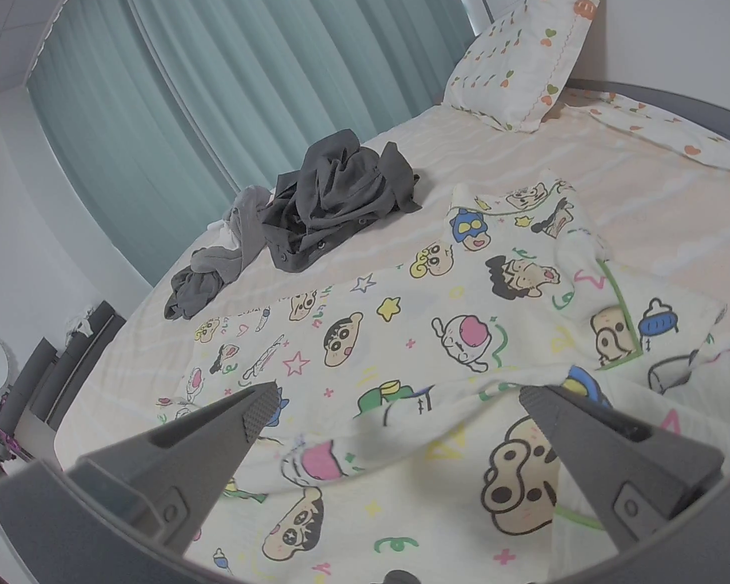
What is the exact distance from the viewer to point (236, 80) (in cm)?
108.3

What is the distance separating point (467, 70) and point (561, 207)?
0.81 metres

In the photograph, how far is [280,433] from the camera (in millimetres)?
200

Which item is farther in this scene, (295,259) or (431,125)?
(431,125)

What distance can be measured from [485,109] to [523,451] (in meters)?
0.67

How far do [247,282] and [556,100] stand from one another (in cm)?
70.6

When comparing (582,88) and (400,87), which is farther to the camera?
(400,87)

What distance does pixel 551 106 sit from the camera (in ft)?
1.13

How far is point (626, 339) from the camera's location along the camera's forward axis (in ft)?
0.30

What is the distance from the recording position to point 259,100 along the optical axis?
3.823 ft

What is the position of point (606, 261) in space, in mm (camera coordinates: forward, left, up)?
(109, -137, 13)

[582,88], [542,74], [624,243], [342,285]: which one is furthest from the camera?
[582,88]

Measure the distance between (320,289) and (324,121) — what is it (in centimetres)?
131.1

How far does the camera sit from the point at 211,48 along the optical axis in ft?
3.10

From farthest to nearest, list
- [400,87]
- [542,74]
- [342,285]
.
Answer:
[400,87] → [542,74] → [342,285]

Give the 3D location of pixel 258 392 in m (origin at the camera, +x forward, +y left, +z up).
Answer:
(0.088, 0.038, -0.036)

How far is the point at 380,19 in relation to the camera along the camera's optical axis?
0.88 meters

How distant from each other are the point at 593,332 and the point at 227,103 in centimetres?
179.4

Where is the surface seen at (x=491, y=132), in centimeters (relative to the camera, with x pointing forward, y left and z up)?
(41.7, -25.1, 31.5)

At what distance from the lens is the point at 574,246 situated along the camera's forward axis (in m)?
0.13

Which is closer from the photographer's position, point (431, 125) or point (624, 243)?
point (624, 243)

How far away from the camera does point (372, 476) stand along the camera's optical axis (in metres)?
0.14

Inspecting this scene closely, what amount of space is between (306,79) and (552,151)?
1365 millimetres
